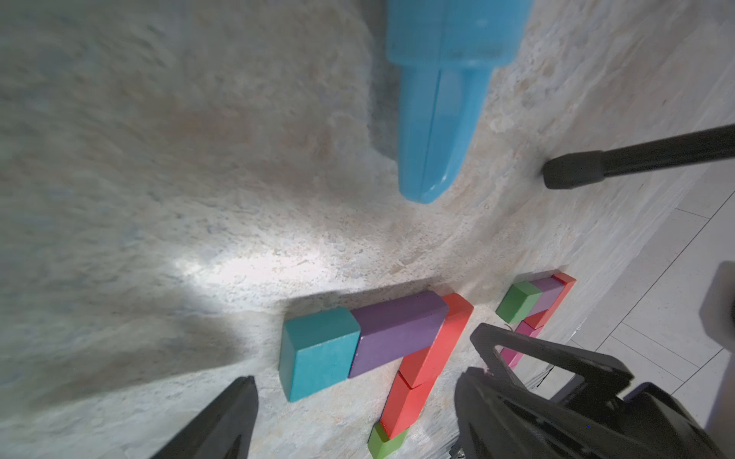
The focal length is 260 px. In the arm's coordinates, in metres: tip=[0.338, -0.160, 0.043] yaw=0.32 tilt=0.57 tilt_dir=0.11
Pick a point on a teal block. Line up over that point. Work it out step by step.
Teal block: pixel (318, 350)
Going straight down, the gripper lands at: (340, 354)
Error right in the image: about -0.009 m
Error up in the image: about 0.010 m
Image right, in the arm's axes = (cos(yaw), sin(yaw)) = (cos(0.32), sin(0.32)) = (0.949, 0.315)
Image up, in the arm's axes = (-sin(yaw), cos(yaw)) = (-0.315, 0.949)
Move = error right * image right + error up * image up = -0.009 * (0.949, 0.315) + 0.010 * (-0.315, 0.949) = (-0.012, 0.007) m
Goal = tip + move = (0.338, -0.160) + (-0.012, 0.007) = (0.326, -0.153) m
Distance to move = sqrt((-0.012)^2 + 0.007^2) = 0.014 m
Lined up already (within 0.02 m)? 0.014 < 0.02, so yes
